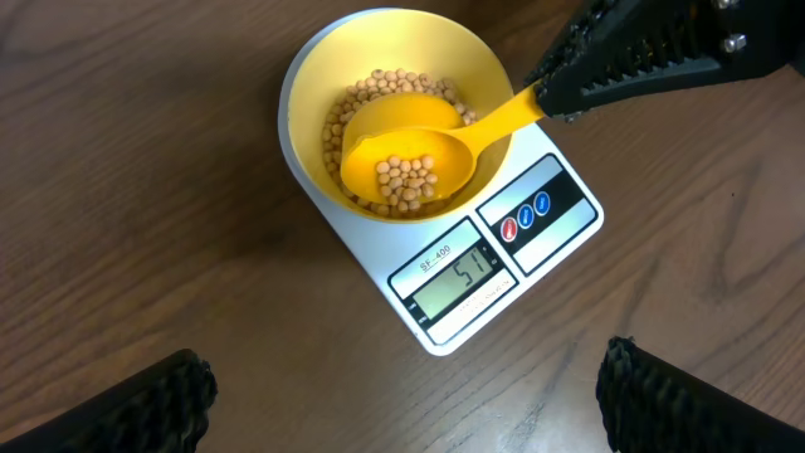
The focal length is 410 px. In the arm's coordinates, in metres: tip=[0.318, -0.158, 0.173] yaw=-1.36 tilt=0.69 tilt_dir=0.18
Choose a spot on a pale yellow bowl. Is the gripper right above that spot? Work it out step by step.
Pale yellow bowl: at (298, 88)
Where the gripper would land: (396, 342)
Offset right in the image ≈ -0.054 m
Offset up in the image ≈ 0.133 m
Image right, in the arm's axes = (cos(yaw), sin(yaw)) = (cos(-1.36), sin(-1.36)) = (0.209, -0.978)
Image up, in the arm's axes = (-sin(yaw), cos(yaw)) = (0.978, 0.209)
Move = offset right × image right + offset up × image up = -0.054 × (0.209, -0.978) + 0.133 × (0.978, 0.209) = (0.119, 0.081) m
New position = tip + move = (0.318, -0.158) + (0.119, 0.081) = (0.437, -0.077) m
Length of the move = √(0.119² + 0.081²) = 0.144 m
Lined up (within 0.02 m)? 0.144 ≥ 0.02, so no
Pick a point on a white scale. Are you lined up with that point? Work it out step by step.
White scale: at (560, 227)
Where the gripper would land: (396, 342)
Offset right in the image ≈ 0.108 m
Offset up in the image ≈ 0.075 m
Image right, in the arm's axes = (cos(yaw), sin(yaw)) = (cos(-1.36), sin(-1.36)) = (0.209, -0.978)
Image up, in the arm's axes = (-sin(yaw), cos(yaw)) = (0.978, 0.209)
Move = offset right × image right + offset up × image up = 0.108 × (0.209, -0.978) + 0.075 × (0.978, 0.209) = (0.096, -0.090) m
New position = tip + move = (0.318, -0.158) + (0.096, -0.090) = (0.414, -0.248) m
Length of the move = √(0.096² + (-0.090)²) = 0.132 m
Lined up (within 0.02 m)? 0.132 ≥ 0.02, so no
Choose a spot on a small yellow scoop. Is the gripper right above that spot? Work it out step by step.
Small yellow scoop: at (409, 156)
Where the gripper would land: (396, 342)
Offset right in the image ≈ 0.005 m
Offset up in the image ≈ 0.090 m
Image right, in the arm's axes = (cos(yaw), sin(yaw)) = (cos(-1.36), sin(-1.36)) = (0.209, -0.978)
Image up, in the arm's axes = (-sin(yaw), cos(yaw)) = (0.978, 0.209)
Move = offset right × image right + offset up × image up = 0.005 × (0.209, -0.978) + 0.090 × (0.978, 0.209) = (0.089, 0.014) m
New position = tip + move = (0.318, -0.158) + (0.089, 0.014) = (0.407, -0.144) m
Length of the move = √(0.089² + 0.014²) = 0.090 m
Lined up (within 0.02 m)? 0.090 ≥ 0.02, so no
